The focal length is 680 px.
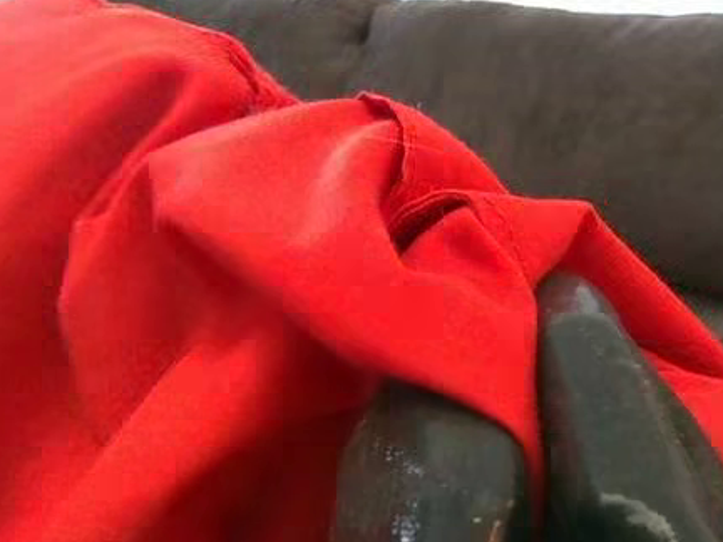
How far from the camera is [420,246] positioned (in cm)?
7.6

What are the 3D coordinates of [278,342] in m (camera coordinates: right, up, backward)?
(-0.009, -0.007, -0.071)

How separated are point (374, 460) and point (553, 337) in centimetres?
2.3

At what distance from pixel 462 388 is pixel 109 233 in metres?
0.058

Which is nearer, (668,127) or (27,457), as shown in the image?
(27,457)

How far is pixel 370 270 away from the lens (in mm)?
65

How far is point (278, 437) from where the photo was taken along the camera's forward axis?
0.235 feet

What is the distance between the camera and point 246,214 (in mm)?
75

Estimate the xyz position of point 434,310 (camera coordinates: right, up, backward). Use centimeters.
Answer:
(0.7, -0.4, -6.3)

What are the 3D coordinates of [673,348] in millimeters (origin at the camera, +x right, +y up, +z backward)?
(49, -12, -102)

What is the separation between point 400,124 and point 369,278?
0.040 metres

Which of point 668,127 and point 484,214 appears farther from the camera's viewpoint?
point 668,127

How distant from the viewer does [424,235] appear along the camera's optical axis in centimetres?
7.8

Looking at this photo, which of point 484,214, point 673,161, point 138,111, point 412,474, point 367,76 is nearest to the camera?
point 412,474

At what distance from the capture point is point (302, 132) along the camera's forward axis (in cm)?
8.5

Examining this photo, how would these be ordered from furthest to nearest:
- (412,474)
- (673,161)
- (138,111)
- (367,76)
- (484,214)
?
(367,76)
(673,161)
(138,111)
(484,214)
(412,474)

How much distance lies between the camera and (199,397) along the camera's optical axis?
0.238ft

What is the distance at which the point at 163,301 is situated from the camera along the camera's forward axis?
8.8cm

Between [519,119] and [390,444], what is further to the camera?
[519,119]

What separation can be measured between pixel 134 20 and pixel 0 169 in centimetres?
5.8

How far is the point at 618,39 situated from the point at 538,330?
0.511 meters

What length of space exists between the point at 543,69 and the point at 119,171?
0.485 m

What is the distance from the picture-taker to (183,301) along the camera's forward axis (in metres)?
0.086
